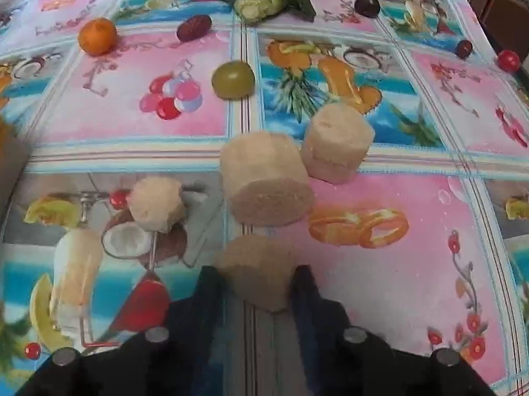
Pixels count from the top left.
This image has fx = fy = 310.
If the orange located at <99, 35> and the pale beige cut fruit chunk located at <265, 182> traded places, would the orange located at <99, 35> end up to the right or left of the pale beige cut fruit chunk located at <265, 182>?

Right.

Which half of the picture (left or right) would you mask so that the tan chunk located at <155, 203> stays visible?

Right.

Making a two-panel strip of the pale beige cut fruit chunk located at <265, 182> and the tan chunk located at <155, 203> arranged as they are in the photo, which panel goes on the left, the tan chunk located at <155, 203> or the pale beige cut fruit chunk located at <265, 182>?

The tan chunk.

Which of the orange located at <99, 35> or the pale beige cut fruit chunk located at <265, 182> would a ball rolled straight from the camera at constant speed hit first, if aimed at each in turn?

The pale beige cut fruit chunk.

In pixel coordinates with the origin at the top-left and y increasing downward, which has the larger y value: the tan chunk located at <155, 203> or the orange located at <99, 35>?

The tan chunk.

If the camera's far clipping plane were pulled steadily inward, which of the orange located at <99, 35> or the pale beige cut fruit chunk located at <265, 182> would get clipped first?

The orange.

